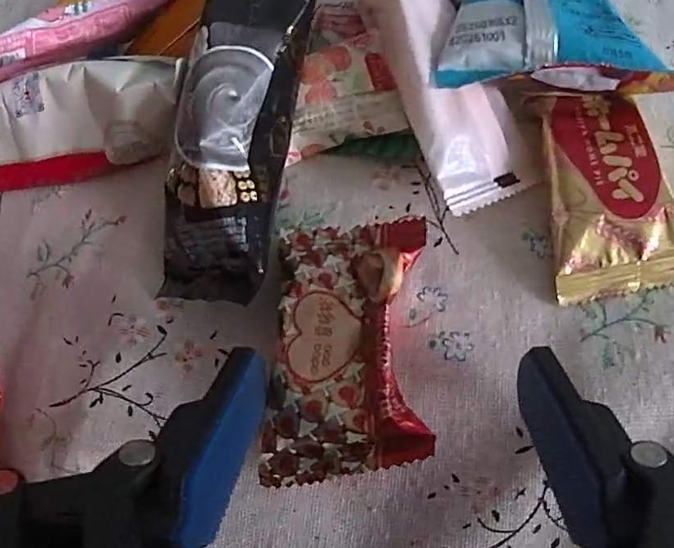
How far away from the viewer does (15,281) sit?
17.2cm

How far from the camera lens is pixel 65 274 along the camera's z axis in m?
0.169

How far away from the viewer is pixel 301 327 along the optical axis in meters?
0.132

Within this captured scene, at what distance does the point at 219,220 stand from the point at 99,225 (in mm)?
77

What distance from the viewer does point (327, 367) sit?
124 mm

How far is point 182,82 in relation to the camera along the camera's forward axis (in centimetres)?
14.6

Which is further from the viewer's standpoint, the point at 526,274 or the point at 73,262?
the point at 73,262

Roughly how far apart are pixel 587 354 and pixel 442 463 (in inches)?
1.98

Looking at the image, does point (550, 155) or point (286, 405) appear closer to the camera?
point (286, 405)

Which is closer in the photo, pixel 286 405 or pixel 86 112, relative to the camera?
pixel 286 405

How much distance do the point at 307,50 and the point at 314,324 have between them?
10.3cm

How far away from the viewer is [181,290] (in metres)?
0.153

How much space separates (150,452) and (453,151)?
113 millimetres

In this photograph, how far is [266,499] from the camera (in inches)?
4.87

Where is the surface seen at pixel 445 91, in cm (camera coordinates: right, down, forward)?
(3.2, -5.5, 14.3)

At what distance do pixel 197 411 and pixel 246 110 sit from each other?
3.42 inches

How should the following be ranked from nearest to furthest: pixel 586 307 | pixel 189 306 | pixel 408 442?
1. pixel 408 442
2. pixel 586 307
3. pixel 189 306

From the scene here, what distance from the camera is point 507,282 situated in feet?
0.467

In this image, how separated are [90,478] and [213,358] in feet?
0.241

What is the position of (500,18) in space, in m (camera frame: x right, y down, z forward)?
(0.051, -0.081, 0.137)

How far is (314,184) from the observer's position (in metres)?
0.169

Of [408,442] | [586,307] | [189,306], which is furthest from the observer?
[189,306]

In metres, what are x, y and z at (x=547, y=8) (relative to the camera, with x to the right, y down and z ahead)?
(0.067, -0.085, 0.135)
